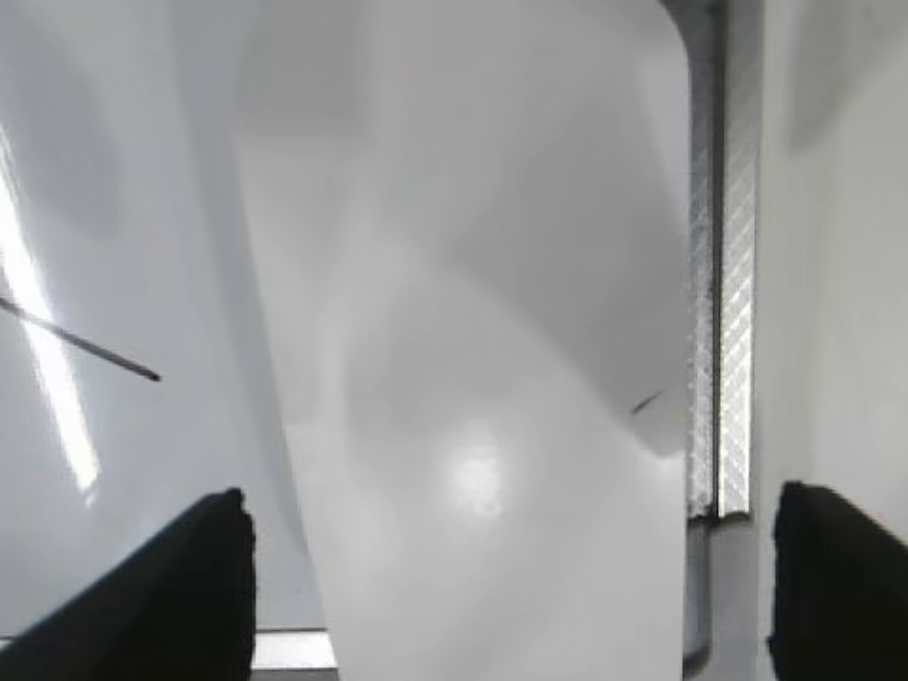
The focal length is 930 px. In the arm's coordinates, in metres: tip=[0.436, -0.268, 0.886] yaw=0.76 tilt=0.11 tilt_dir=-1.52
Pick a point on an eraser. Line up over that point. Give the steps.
Eraser: pixel (474, 332)
Where the gripper would land: (516, 457)
Gap right in the image ≈ -0.006 m
Gap up in the image ≈ 0.020 m
Image right, in the arm's axes = (cos(yaw), sin(yaw)) = (cos(0.76), sin(0.76)) = (0.725, 0.689)
Image up, in the arm's axes = (-sin(yaw), cos(yaw)) = (-0.689, 0.725)
Move = gap right · image right + gap up · image up = -0.006 · (0.725, 0.689) + 0.020 · (-0.689, 0.725) = (-0.018, 0.010) m
Goal = tip + move = (0.436, -0.268) + (-0.018, 0.010) = (0.418, -0.258) m
Distance to move = √((-0.018)² + 0.010²) = 0.021 m
Lined up already (within 0.02 m)? 0.021 ≥ 0.02, so no
